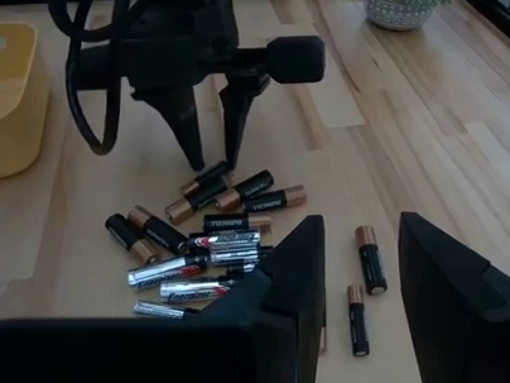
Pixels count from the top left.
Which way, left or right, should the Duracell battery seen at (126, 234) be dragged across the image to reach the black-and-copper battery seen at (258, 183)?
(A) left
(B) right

B

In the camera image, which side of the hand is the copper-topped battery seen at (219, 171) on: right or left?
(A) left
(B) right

A

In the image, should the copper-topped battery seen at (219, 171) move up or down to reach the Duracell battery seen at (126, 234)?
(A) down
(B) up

A

